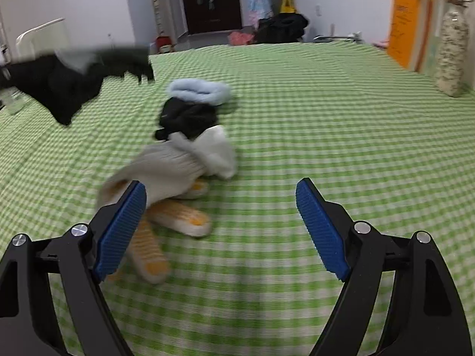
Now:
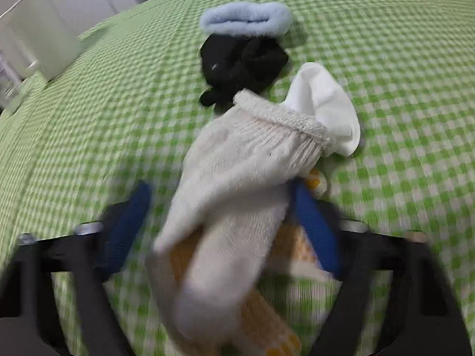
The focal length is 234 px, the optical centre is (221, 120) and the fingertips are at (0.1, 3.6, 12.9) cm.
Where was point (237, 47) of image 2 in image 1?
[183, 107]
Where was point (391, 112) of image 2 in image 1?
[270, 158]
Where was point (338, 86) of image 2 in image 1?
[230, 137]
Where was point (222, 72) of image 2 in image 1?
[168, 120]
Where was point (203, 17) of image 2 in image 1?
[170, 84]
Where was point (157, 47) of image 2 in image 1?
[139, 97]
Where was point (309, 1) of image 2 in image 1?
[254, 82]
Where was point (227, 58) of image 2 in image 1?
[174, 112]
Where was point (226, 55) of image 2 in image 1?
[174, 111]
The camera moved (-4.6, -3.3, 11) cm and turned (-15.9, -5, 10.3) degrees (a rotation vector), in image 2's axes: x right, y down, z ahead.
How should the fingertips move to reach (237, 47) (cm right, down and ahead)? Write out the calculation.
Match in image 1: (183, 107)
Lens distortion: small
With the camera's turn undone = (183, 107) rotated by (15.9, 5, -10.3) degrees = (195, 46)
Parallax in x = 195 - 237 = -42 px
Pixels from centre = 195 - 221 = -26 px
Depth = (focal length * move right - pixels from centre * move ahead) / parallax = (234 * (-4.6) - (-26) * 11) / (-42) = (-1076.4 - (-286)) / (-42) = -790.4 / (-42) = 18.8 cm
Right of the camera ≈ 1.4 cm
Down from the camera ≈ -6.1 cm
From the fingertips = (right, down, depth) - fingertips = (1.4, -6.1, 18.8) - (0.1, 3.6, 12.9) = (1.3, -9.7, 5.9) cm
Between the fingers? no
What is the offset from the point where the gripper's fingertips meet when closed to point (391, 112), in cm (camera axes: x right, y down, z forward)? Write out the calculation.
Match in image 1: (270, 158)
Lens distortion: too large to triangulate
Depth by eye ≈ 13.5 cm
Right of the camera ≈ 12.2 cm
Down from the camera ≈ -0.5 cm
From the fingertips = (right, down, depth) - fingertips = (12.2, -0.5, 13.5) - (0.1, 3.6, 12.9) = (12.1, -4.1, 0.6) cm
Between the fingers? no
